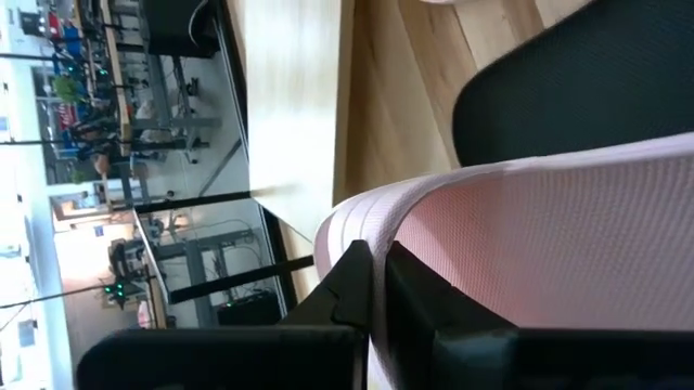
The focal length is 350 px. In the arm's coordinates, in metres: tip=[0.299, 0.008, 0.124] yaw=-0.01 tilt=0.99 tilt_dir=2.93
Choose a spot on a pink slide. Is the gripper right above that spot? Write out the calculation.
Pink slide: at (555, 233)
Going straight down, the gripper lands at: (468, 237)
Error right in the picture ≈ 0.021 m
Error up in the picture ≈ 0.003 m
Picture right, in the arm's axes = (cos(yaw), sin(yaw)) = (cos(-0.01), sin(-0.01)) = (1.000, -0.010)
Picture up, in the arm's axes = (-sin(yaw), cos(yaw)) = (0.010, 1.000)
Move = error right × picture right + error up × picture up = 0.021 × (1.000, -0.010) + 0.003 × (0.010, 1.000) = (0.021, 0.003) m
Target = tip + move = (0.299, 0.008) + (0.021, 0.003) = (0.320, 0.011) m
Distance to move = √(0.021² + 0.003²) = 0.021 m
Lined up (within 0.02 m)? 0.021 ≥ 0.02, so no
